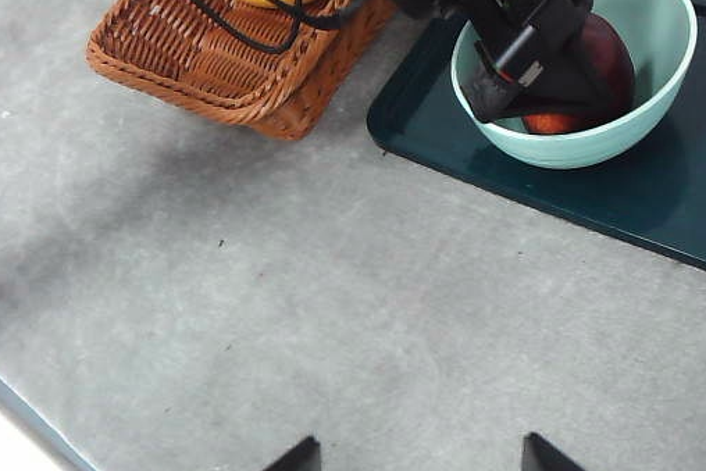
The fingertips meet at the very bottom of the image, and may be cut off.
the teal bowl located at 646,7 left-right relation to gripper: right
